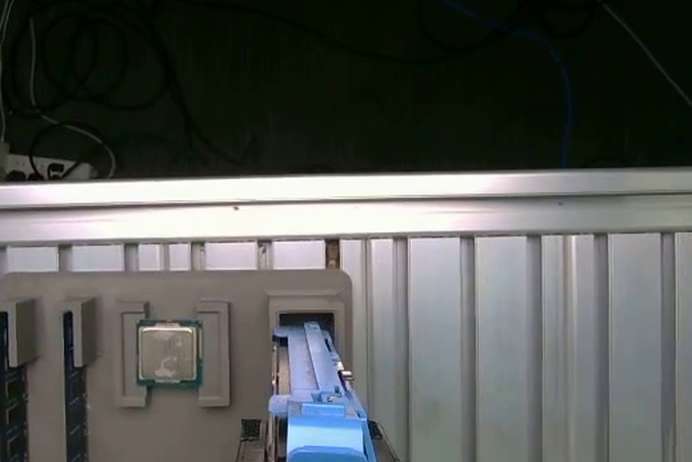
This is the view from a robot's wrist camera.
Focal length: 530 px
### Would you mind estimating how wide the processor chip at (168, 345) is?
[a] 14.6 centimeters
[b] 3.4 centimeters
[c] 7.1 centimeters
[b]

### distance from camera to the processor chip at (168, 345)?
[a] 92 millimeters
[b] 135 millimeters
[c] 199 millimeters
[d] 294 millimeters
[d]

